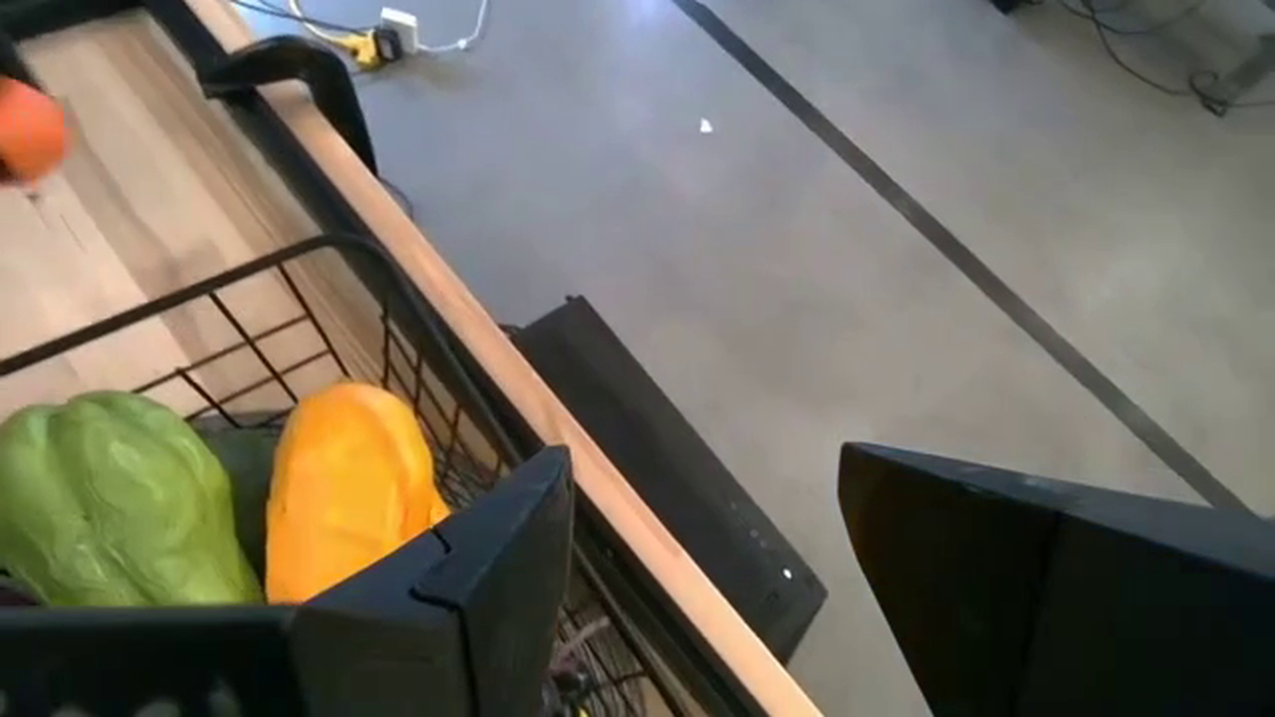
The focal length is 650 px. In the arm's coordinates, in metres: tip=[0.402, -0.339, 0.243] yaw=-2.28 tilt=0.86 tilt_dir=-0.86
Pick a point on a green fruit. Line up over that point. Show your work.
Green fruit: pixel (116, 516)
Spot straight below the gripper: (587, 622)
Error right in the image ≈ -0.155 m
Error up in the image ≈ 0.013 m
Image right, in the arm's axes = (cos(yaw), sin(yaw)) = (cos(-2.28), sin(-2.28)) = (-0.651, -0.759)
Image up, in the arm's axes = (-sin(yaw), cos(yaw)) = (0.759, -0.651)
Move = error right · image right + error up · image up = -0.155 · (-0.651, -0.759) + 0.013 · (0.759, -0.651) = (0.111, 0.109) m
New position = tip + move = (0.402, -0.339) + (0.111, 0.109) = (0.513, -0.230) m
Length of the move = √(0.111² + 0.109²) = 0.156 m
Lined up before the move (within 0.02 m)? 0.156 ≥ 0.02, so no
